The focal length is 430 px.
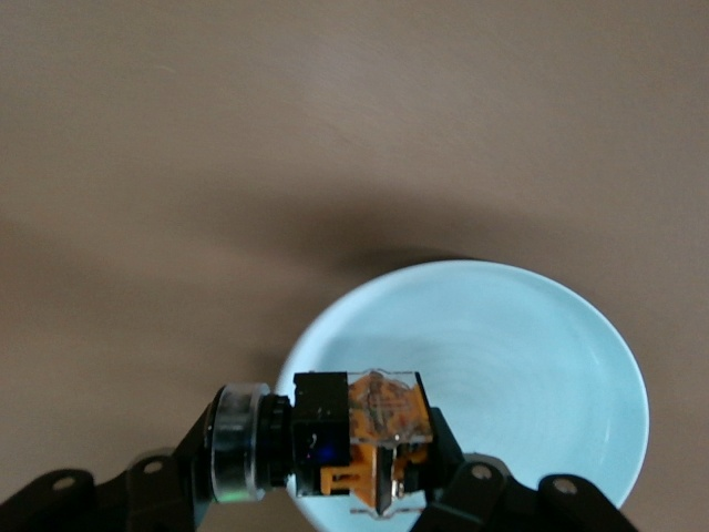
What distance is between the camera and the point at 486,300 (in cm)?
21.7

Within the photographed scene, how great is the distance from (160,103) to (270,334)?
5.04 inches

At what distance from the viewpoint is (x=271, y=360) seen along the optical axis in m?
0.236

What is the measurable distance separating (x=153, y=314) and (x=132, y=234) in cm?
4.5

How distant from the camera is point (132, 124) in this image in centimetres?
20.9

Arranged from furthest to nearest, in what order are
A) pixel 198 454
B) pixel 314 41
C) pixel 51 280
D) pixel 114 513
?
pixel 51 280, pixel 314 41, pixel 198 454, pixel 114 513

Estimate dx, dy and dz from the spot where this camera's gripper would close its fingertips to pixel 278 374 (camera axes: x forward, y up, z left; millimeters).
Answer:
(74, 1, 33)

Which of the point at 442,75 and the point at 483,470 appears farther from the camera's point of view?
the point at 442,75

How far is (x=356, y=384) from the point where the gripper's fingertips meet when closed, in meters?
0.031

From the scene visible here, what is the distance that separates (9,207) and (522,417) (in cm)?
29.7

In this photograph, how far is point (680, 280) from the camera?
0.211m

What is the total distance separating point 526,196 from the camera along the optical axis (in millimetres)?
206

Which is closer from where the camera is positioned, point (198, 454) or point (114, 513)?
point (114, 513)

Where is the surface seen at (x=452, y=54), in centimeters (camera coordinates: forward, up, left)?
(19.3, 9.6, -4.3)

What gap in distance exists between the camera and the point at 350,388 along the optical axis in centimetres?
14.1

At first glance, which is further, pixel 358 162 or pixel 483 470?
pixel 358 162

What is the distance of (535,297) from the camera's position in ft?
0.697

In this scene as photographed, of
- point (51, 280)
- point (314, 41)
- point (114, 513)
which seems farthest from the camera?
point (51, 280)

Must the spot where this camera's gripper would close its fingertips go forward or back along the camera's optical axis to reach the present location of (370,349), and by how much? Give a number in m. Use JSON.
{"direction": "forward", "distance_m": 0.066}

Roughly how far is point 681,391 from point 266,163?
247mm

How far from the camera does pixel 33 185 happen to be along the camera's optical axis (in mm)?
220

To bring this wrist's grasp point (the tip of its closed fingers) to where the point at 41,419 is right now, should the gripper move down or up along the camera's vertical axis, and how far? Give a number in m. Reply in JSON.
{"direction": "down", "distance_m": 0.032}

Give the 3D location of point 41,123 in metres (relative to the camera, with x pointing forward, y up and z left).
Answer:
(0.212, 0.072, 0.157)

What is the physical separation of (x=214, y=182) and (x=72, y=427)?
0.578 feet

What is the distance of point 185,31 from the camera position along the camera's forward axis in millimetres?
197

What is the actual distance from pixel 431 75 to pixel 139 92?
0.459 ft

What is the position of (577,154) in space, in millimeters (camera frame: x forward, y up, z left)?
(200, 53, -104)
